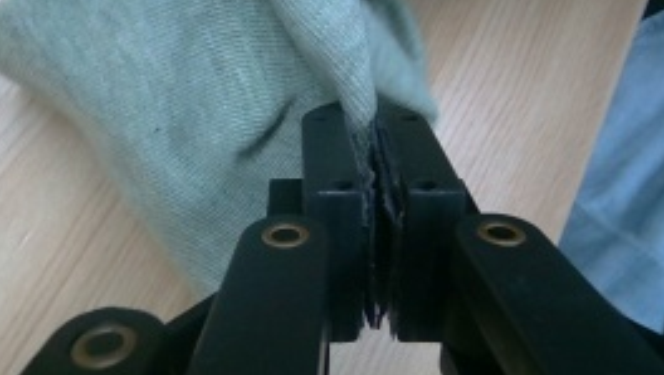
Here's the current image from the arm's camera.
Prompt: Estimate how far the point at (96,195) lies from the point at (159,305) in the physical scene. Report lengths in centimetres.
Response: about 2.9 centimeters

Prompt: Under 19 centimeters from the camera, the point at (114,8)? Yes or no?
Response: yes

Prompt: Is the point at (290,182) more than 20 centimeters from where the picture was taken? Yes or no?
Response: no

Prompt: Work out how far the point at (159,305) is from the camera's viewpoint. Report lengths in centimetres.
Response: about 12.1 centimeters

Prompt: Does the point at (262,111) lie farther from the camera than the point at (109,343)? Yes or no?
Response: yes

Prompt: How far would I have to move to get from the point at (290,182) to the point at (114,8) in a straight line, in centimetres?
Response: about 5.0 centimeters

